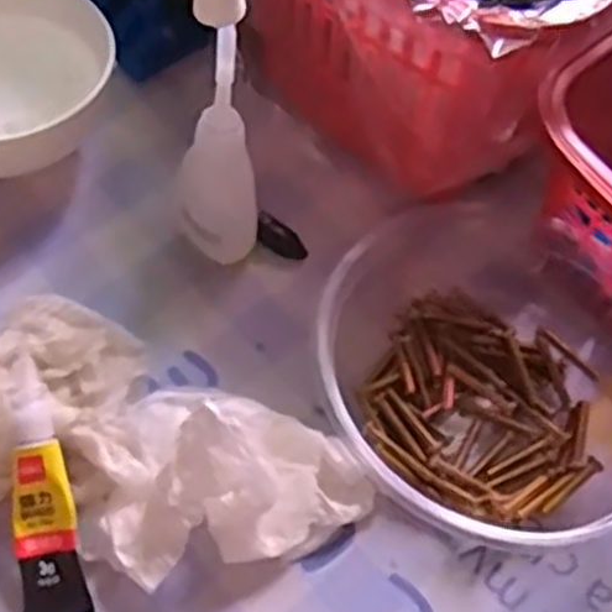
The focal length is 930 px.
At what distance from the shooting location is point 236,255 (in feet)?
1.131

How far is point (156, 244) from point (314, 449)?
0.343ft

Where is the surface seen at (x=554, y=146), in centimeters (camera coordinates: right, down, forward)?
(8.1, -5.3, 31.0)

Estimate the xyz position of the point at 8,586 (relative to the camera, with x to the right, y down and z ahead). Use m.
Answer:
(-0.090, 0.085, 0.282)

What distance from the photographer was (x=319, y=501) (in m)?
0.297

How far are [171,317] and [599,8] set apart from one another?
0.175 m

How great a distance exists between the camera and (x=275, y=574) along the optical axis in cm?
29.5

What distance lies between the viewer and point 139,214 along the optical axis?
35.9 centimetres

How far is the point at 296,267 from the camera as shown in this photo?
1.169 ft

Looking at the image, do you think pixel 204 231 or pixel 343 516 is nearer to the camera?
pixel 343 516

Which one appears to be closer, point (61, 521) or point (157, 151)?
point (61, 521)

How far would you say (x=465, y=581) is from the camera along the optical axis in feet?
0.989

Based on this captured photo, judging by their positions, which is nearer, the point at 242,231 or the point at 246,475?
the point at 246,475

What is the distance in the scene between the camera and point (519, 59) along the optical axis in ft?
0.907

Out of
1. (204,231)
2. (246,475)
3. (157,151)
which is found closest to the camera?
(246,475)

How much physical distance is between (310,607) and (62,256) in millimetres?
154

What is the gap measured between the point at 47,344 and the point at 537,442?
0.165 meters

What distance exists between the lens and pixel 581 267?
33.8cm

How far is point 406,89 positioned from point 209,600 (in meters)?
0.180

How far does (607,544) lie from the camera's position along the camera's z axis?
310 millimetres

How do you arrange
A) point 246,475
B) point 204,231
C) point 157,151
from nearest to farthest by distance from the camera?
1. point 246,475
2. point 204,231
3. point 157,151

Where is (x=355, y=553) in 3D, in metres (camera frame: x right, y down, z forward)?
(0.015, 0.078, 0.302)

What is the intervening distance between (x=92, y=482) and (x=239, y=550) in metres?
0.050
